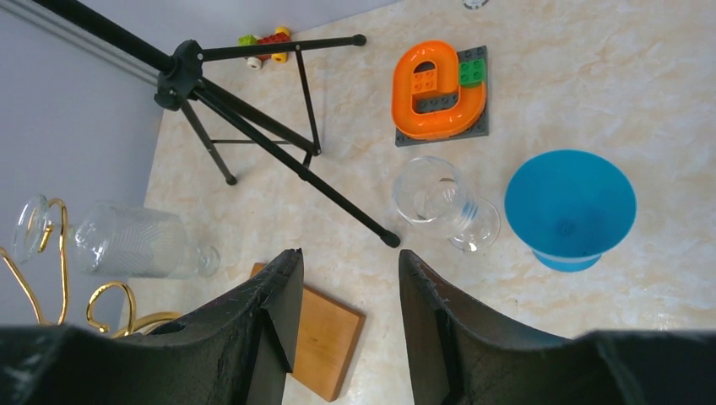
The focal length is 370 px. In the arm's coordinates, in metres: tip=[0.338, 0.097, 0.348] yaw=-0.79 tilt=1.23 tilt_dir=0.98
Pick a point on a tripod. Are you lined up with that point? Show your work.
Tripod: pixel (182, 84)
Spot straight below the gripper: (492, 297)
Error right in the image ≈ -0.228 m
Error up in the image ≈ 0.198 m
Image right, in the arm's axes = (cos(yaw), sin(yaw)) = (cos(-0.79), sin(-0.79)) = (0.704, -0.710)
Image up, in the arm's axes = (-sin(yaw), cos(yaw)) = (0.710, 0.704)
Move = error right · image right + error up · image up = -0.228 · (0.704, -0.710) + 0.198 · (0.710, 0.704) = (-0.020, 0.301) m
Target = tip + move = (0.338, 0.097) + (-0.020, 0.301) = (0.318, 0.398) m
Length of the move = √((-0.020)² + 0.301²) = 0.302 m
Lined up (within 0.02 m)? 0.302 ≥ 0.02, so no
